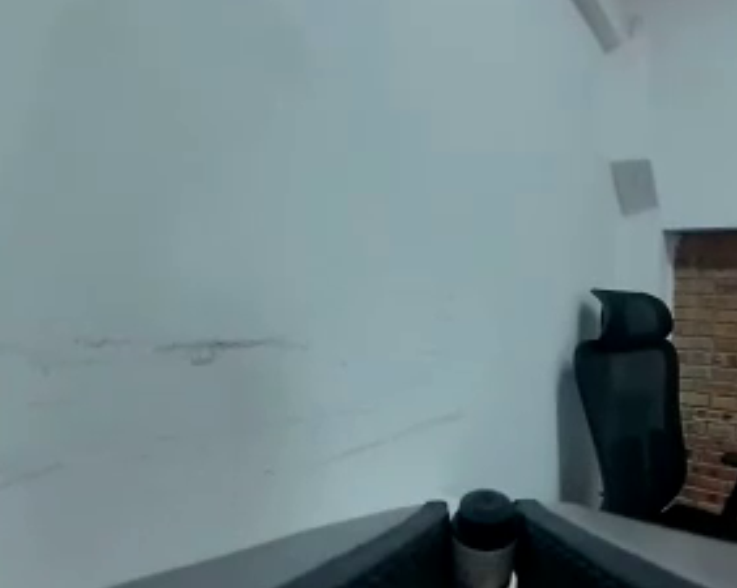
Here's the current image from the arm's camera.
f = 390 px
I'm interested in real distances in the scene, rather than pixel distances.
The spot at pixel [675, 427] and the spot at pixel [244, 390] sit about 121.7 cm from each other.
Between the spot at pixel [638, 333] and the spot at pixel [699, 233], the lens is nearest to the spot at pixel [638, 333].
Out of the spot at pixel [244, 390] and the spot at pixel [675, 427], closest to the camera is the spot at pixel [244, 390].
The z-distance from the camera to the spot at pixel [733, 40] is 94.2 cm.
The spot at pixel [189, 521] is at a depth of 37.0 cm.
